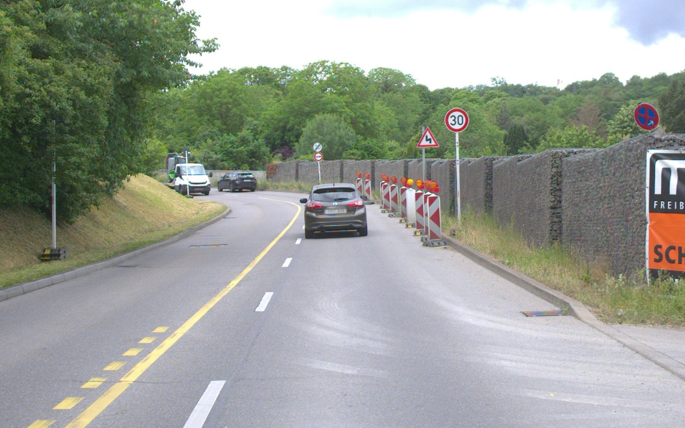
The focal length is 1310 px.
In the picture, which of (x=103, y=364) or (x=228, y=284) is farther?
(x=228, y=284)

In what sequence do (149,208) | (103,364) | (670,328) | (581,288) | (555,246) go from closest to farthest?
(103,364) → (670,328) → (581,288) → (555,246) → (149,208)

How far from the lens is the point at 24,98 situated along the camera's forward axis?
24.1 meters

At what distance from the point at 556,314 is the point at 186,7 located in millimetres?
17038

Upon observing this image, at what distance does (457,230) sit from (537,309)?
62.4 ft

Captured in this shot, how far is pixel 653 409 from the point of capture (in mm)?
9237

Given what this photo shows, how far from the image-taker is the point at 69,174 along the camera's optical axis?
87.4ft

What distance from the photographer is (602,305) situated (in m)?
15.4

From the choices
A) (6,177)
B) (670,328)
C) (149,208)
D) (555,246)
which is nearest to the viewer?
(670,328)

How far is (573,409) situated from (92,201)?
83.0 ft

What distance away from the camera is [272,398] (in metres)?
9.68

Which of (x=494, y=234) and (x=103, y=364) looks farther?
(x=494, y=234)

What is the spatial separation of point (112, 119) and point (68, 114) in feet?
3.10

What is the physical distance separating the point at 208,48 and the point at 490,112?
23.0ft

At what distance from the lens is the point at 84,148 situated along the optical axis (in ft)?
87.2

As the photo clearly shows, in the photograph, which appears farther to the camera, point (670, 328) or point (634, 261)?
point (634, 261)

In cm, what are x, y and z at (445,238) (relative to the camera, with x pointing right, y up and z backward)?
(243, -59, -3089)

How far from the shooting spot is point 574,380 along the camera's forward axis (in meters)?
10.5

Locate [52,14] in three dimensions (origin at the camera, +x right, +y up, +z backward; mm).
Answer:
(-6154, 4203, -27738)

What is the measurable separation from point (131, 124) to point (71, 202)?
3782 mm

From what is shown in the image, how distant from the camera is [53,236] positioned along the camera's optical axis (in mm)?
30149

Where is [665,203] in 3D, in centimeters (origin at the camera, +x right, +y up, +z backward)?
(382, 13, -1547)

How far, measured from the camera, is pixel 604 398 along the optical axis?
9680 mm
